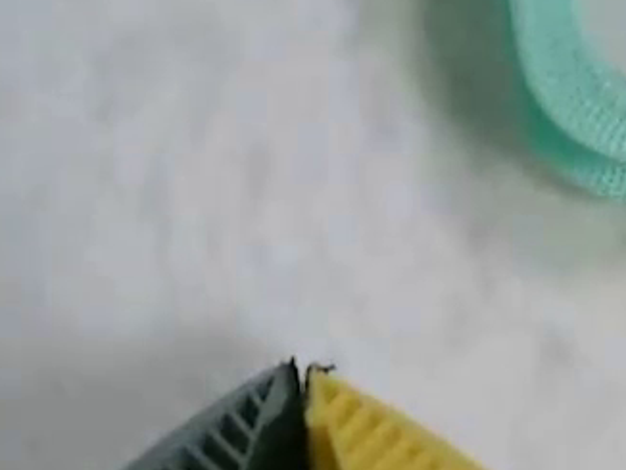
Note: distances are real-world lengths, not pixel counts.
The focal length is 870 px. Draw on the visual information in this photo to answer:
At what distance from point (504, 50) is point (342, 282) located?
0.058 m

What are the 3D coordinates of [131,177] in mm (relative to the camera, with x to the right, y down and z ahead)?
(-37, -12, 179)

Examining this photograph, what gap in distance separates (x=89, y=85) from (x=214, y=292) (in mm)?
49

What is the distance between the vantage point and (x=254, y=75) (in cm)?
17.6

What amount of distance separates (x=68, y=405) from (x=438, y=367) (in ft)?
0.243

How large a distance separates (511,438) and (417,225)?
0.046 metres

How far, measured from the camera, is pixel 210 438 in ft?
0.379

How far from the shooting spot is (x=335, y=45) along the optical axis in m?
0.174

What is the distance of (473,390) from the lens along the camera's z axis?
170mm

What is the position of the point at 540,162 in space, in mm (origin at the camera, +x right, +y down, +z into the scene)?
(46, -15, 173)

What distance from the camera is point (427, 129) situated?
17.5 centimetres

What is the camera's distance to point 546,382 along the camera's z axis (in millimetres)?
170

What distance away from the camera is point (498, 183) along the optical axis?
0.573 feet

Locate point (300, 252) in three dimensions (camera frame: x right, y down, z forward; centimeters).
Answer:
(-0.2, 0.3, 17.5)

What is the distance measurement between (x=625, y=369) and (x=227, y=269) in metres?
0.082

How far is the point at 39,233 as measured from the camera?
0.591 feet

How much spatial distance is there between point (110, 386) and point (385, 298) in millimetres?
57

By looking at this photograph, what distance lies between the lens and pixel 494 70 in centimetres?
17.2
